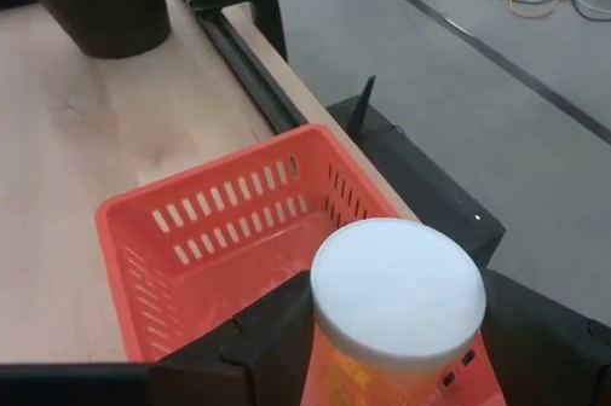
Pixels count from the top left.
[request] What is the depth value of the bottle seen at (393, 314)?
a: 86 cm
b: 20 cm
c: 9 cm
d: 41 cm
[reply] c
